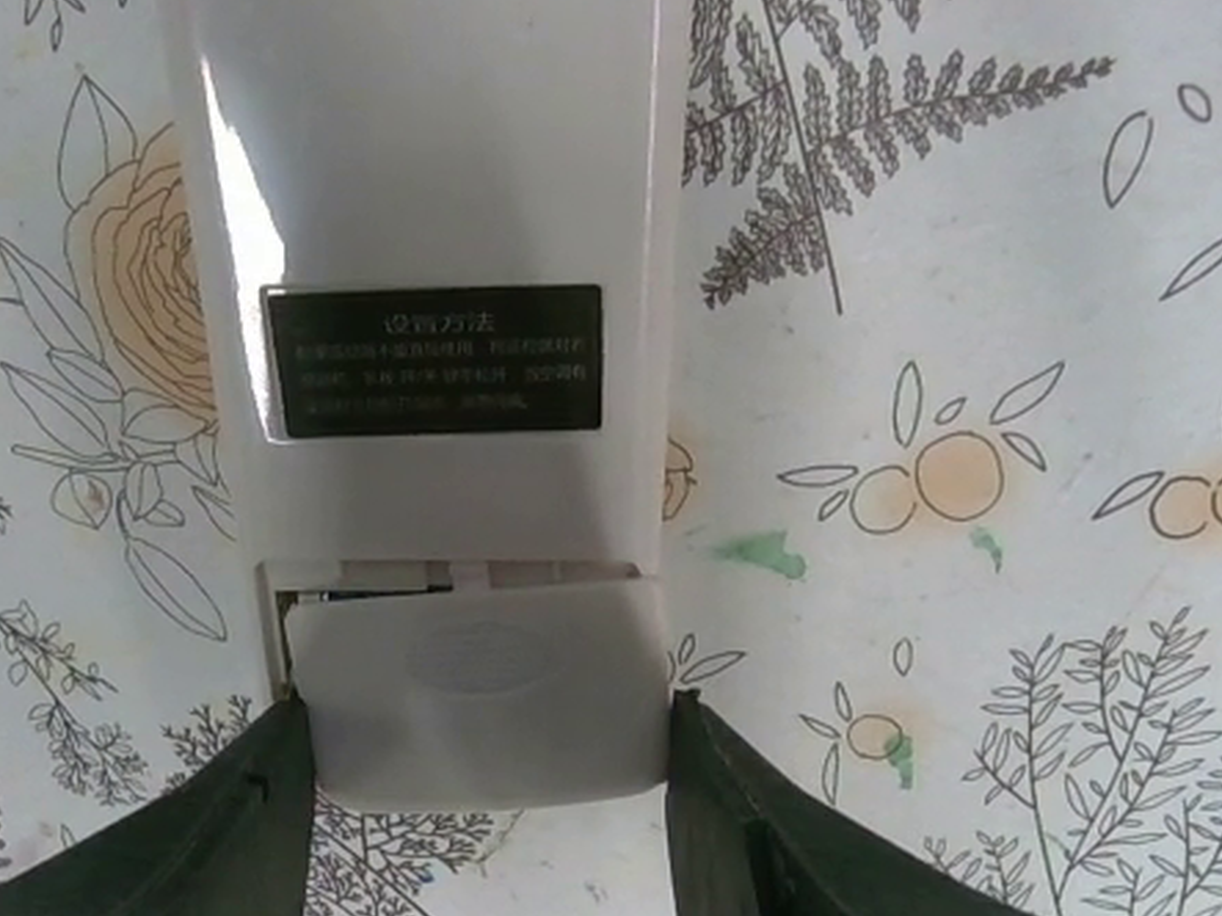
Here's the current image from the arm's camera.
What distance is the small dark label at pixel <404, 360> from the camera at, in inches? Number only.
4.6

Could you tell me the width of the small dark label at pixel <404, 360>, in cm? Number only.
1.5

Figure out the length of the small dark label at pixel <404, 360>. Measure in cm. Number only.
3.5

